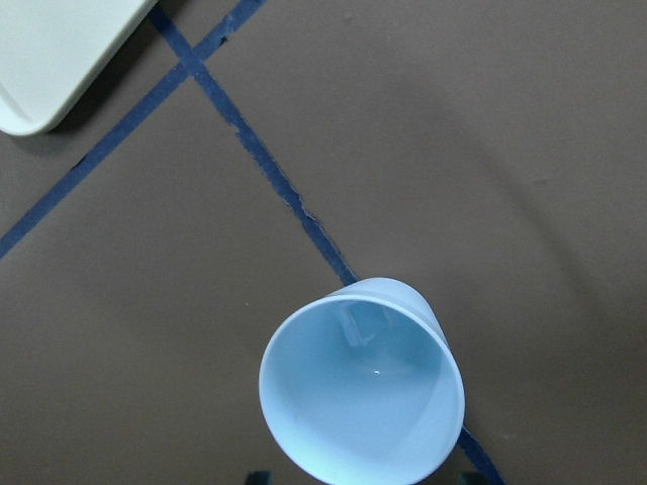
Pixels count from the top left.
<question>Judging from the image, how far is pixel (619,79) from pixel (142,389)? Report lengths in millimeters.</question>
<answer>Roughly 312 mm.</answer>
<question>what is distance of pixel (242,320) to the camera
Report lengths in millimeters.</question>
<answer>Pixel (242,320) sits about 273 mm away.</answer>
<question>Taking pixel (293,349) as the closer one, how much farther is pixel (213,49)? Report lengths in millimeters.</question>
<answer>Something like 55 mm.</answer>
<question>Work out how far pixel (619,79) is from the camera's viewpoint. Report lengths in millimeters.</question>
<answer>Around 213 mm.</answer>
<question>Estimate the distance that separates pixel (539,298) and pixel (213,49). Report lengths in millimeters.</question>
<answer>approx 216 mm</answer>
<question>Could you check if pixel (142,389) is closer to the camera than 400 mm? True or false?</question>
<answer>True.</answer>
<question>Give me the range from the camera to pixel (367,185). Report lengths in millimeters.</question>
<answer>Its depth is about 246 mm.</answer>
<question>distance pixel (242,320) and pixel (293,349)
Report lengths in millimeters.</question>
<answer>roughly 80 mm</answer>
